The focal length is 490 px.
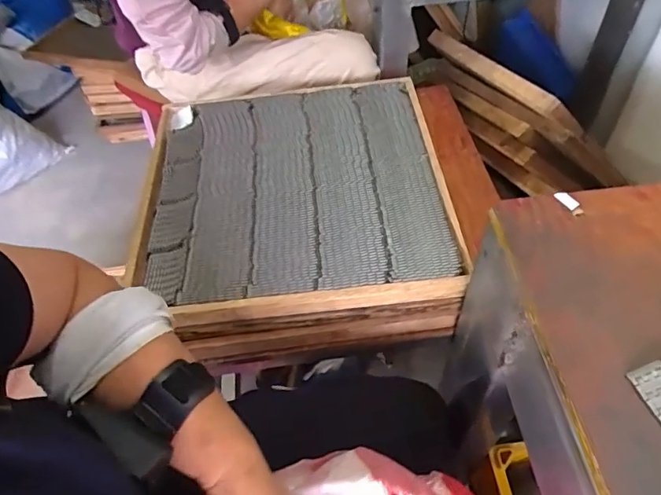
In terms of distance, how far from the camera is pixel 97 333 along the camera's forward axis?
0.350 metres

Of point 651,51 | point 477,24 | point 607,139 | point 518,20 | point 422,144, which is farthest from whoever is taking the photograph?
point 477,24

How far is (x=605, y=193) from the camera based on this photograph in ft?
1.339

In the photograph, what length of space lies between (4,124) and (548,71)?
156.6cm

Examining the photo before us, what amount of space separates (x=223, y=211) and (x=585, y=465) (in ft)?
1.509

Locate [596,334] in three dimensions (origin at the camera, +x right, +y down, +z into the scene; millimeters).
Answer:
(181, 59, 332)

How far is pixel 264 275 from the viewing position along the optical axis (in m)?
0.554

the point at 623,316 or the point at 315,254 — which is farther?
the point at 315,254

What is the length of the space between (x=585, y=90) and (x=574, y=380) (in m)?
0.873

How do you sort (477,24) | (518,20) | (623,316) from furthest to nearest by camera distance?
(477,24) > (518,20) > (623,316)

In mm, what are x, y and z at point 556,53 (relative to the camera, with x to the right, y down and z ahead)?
(558, -478, 1202)

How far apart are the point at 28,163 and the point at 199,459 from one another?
1491 mm

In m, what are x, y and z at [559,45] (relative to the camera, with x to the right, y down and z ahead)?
(0.541, -0.478, 1.151)

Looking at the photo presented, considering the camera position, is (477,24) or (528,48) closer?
(528,48)

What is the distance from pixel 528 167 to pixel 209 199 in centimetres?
46.6

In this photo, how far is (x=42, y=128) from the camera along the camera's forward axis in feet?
5.642

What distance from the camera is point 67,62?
1440 mm

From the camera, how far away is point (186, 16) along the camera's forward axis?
751mm

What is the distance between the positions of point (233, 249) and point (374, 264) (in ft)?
0.551

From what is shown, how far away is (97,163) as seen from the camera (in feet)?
5.597

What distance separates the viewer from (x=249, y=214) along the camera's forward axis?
24.22 inches

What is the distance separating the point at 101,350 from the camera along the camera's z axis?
0.348m
